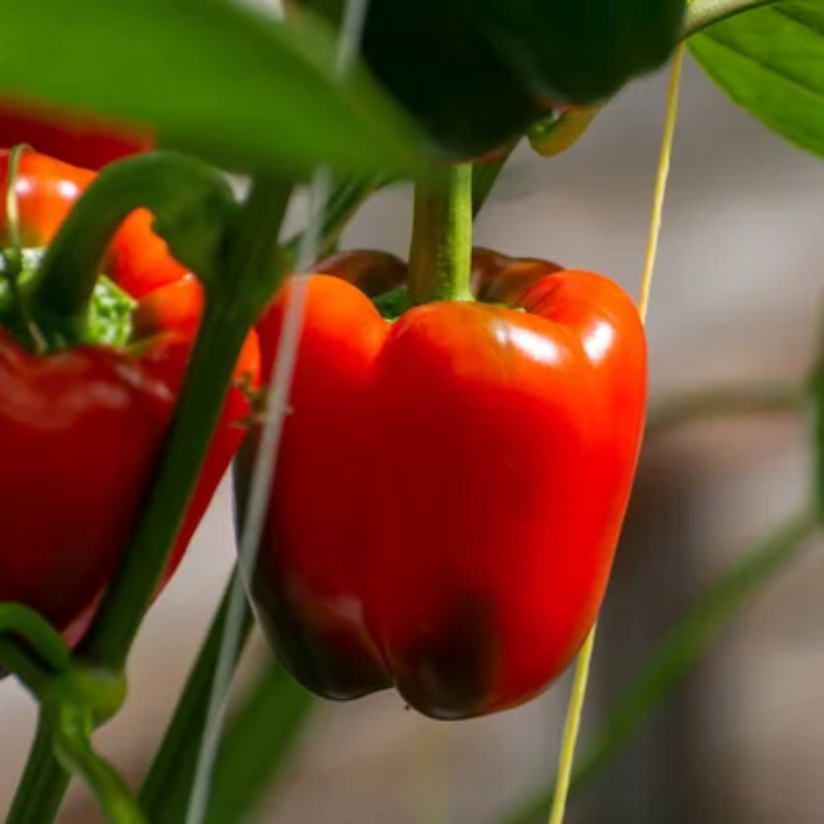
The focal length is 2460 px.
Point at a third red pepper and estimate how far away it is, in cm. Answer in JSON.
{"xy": [450, 485], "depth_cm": 48.9}
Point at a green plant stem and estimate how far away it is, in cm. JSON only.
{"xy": [196, 417], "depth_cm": 44.4}
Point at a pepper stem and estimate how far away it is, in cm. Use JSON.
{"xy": [101, 217], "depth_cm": 43.9}
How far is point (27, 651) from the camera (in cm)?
45.6
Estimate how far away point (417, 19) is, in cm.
41.4
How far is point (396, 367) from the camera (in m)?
0.49
